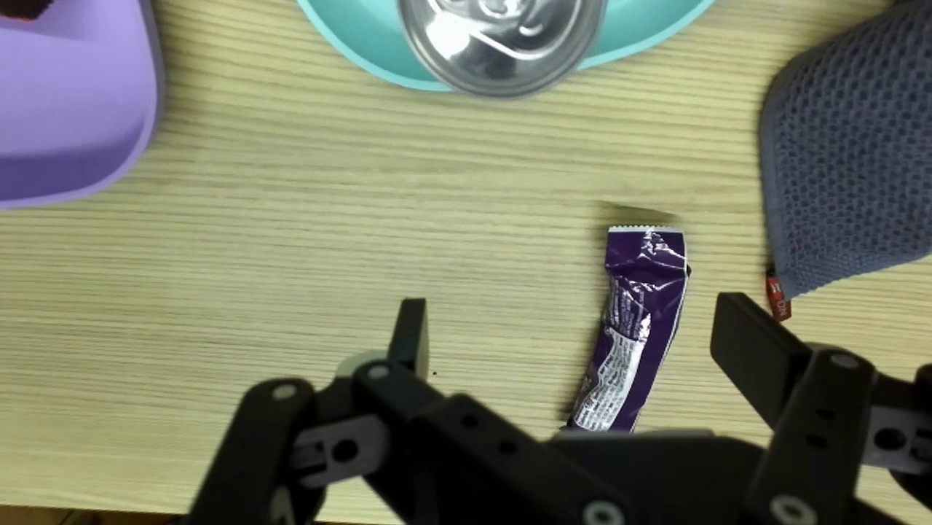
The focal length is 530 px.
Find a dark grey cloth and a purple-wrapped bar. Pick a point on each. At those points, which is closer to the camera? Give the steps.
Dark grey cloth: at (858, 160), depth ≈ 23.8 cm
Purple-wrapped bar: at (644, 321), depth ≈ 26.9 cm
Depths: 23.8 < 26.9
Answer: dark grey cloth
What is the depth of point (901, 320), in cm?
30.1
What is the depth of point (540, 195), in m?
0.27
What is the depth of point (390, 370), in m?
0.11
